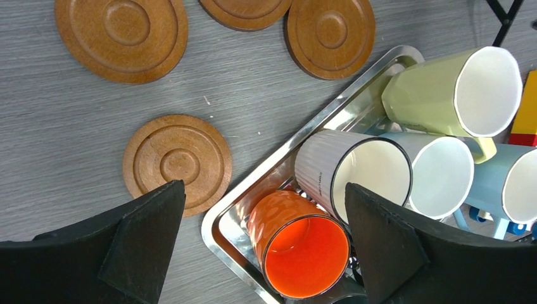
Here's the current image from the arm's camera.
Forward distance along the tool axis, fingertips to the orange cup?
1: 5.1 cm
2: 2.6 cm
3: 1.3 cm
1
Need to know: does aligning with the reddish-brown coaster at (123,35) require a leftward move of the jaws?
1: Yes
2: No
1
Advance the TCP 30 cm along its approach direction: would it remain short of the tray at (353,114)?
1: No
2: Yes
1
What direction, left or right, puts the gripper in line with the orange cup?
1: left
2: right
2
Determine the left-right offset of the tray from the fingertips.
1: right by 10.7 cm
2: left by 10.7 cm
1
